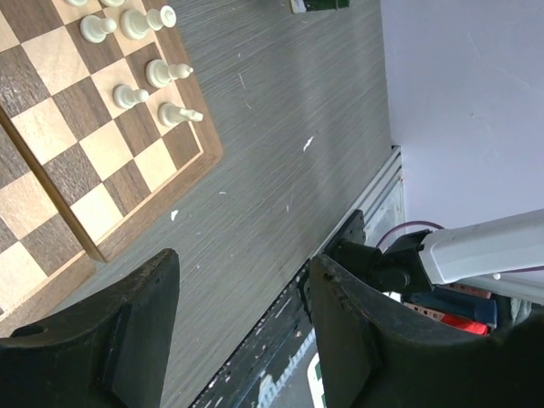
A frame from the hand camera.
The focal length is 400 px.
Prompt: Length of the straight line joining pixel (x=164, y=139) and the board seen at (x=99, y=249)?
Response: 9.4 cm

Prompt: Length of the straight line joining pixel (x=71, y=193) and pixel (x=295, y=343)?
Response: 40.7 cm

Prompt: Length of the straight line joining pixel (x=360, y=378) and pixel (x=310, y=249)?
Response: 49.0 cm

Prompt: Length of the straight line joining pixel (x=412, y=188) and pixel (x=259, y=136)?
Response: 50.8 cm

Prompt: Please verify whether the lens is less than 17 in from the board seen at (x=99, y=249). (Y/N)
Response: Y

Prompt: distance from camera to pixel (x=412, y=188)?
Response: 83.8 cm

